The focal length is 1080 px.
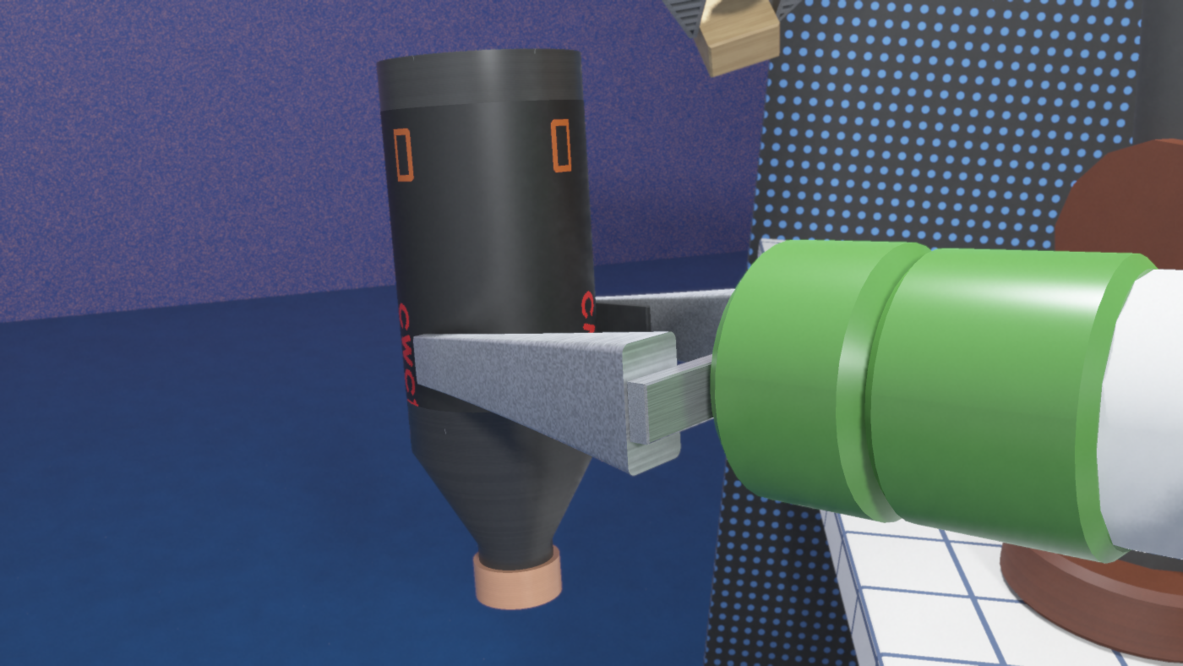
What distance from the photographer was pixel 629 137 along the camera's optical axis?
3.574 metres

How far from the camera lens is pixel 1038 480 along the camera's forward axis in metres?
0.216

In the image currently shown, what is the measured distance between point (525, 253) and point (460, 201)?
0.081ft

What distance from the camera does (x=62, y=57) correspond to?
2668 mm

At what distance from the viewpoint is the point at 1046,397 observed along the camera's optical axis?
212mm

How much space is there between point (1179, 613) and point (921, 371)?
340 millimetres

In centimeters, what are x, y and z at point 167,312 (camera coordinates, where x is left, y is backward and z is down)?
(115.1, -293.6, -5.6)

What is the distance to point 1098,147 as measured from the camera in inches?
46.82

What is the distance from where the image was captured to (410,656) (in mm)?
1560

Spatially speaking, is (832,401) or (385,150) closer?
(832,401)

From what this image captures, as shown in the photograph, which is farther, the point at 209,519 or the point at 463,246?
the point at 209,519

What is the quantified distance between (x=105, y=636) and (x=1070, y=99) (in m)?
1.457

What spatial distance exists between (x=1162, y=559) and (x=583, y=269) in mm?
338

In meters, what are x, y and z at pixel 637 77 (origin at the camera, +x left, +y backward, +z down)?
(-0.150, -3.520, -0.832)

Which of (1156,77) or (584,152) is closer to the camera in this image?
(584,152)

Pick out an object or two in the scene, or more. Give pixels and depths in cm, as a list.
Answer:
- block [737,35]: 71.5 cm

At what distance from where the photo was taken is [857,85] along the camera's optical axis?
118.9 cm

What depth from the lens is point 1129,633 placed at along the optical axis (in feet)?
1.619
